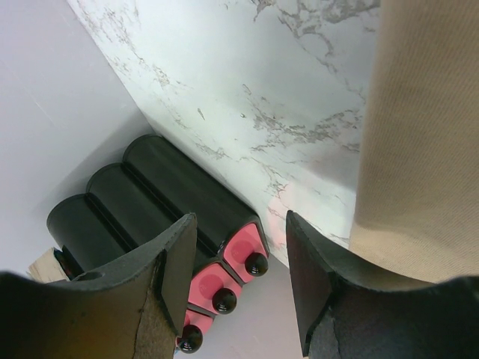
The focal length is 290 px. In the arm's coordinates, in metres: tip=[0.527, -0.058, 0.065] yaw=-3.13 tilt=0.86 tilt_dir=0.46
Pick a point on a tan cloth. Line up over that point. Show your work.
Tan cloth: at (416, 224)
Spot straight below the gripper: (300, 161)
Gap right in the image ≈ 0.057 m
Gap up in the image ≈ 0.029 m, ignoring height (the point only appears below the landing spot because of the viewpoint)
Image right, in the arm's axes = (cos(yaw), sin(yaw)) = (cos(-3.13), sin(-3.13)) = (-1.000, -0.012)
Image up, in the arm's axes = (-sin(yaw), cos(yaw)) = (0.012, -1.000)
Move = gap right × image right + gap up × image up = 0.057 × (-1.000, -0.012) + 0.029 × (0.012, -1.000) = (-0.057, -0.030) m
New position = tip + move = (0.527, -0.058) + (-0.057, -0.030) = (0.470, -0.088) m
Distance to move = √((-0.057)² + (-0.030)²) = 0.064 m
Lined up before moving (within 0.02 m)? 0.064 ≥ 0.02, so no
